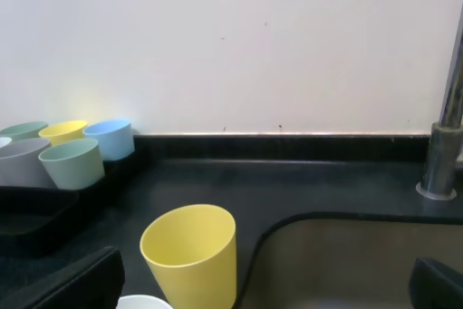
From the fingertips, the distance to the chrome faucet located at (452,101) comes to 13.4 inches.
